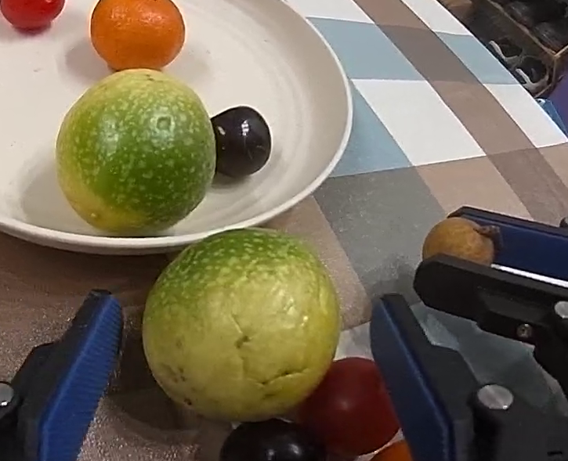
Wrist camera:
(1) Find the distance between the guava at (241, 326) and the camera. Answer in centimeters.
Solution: About 10.0 cm from the camera.
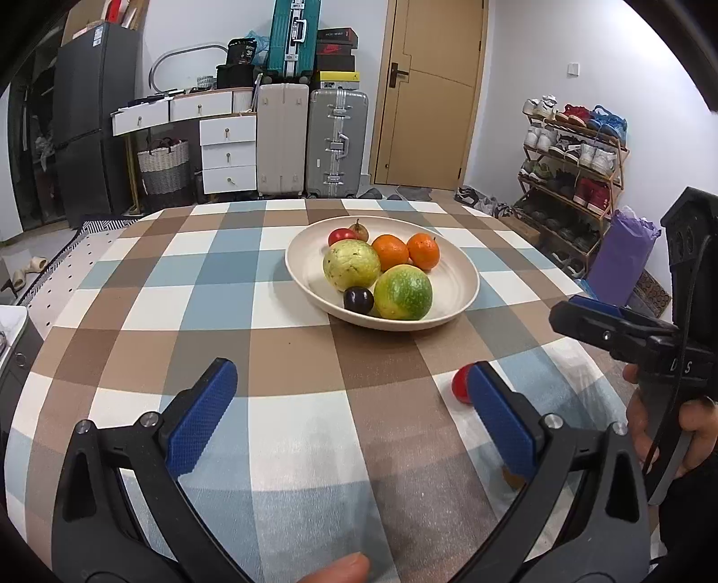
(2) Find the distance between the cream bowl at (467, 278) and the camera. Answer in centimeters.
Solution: About 27.6 cm from the camera.
